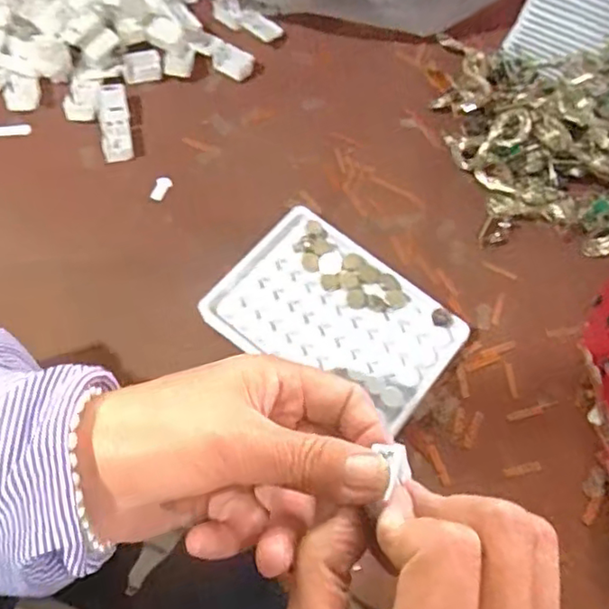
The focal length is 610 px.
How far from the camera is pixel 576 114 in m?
0.39

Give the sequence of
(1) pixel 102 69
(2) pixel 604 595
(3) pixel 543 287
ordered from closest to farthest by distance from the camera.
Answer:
(2) pixel 604 595, (3) pixel 543 287, (1) pixel 102 69

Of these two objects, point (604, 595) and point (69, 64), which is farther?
point (69, 64)

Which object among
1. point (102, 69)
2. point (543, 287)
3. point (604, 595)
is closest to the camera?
point (604, 595)

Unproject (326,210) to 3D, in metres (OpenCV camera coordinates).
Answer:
(0.014, -0.062, 0.402)

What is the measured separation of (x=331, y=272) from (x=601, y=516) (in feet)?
0.65

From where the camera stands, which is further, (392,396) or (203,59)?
(203,59)

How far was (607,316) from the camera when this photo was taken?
1.221ft

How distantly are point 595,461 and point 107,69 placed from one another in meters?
0.41

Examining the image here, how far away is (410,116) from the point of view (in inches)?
17.31

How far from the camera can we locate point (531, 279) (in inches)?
15.40

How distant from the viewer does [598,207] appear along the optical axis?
379 millimetres

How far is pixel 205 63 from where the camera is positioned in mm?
442

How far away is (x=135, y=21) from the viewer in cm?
43.0

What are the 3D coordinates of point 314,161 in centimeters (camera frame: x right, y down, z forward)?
(0.7, -9.8, 41.7)

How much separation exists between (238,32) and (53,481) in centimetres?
36.4

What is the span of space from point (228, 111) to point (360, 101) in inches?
3.82

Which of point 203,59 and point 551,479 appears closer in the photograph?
point 551,479

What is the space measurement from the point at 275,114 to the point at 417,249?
0.467ft

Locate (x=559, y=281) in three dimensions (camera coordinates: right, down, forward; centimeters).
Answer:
(16.3, -1.4, 38.9)

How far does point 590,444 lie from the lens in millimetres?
346

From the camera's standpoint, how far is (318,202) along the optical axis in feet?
1.32

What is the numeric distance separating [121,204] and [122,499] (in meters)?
0.22
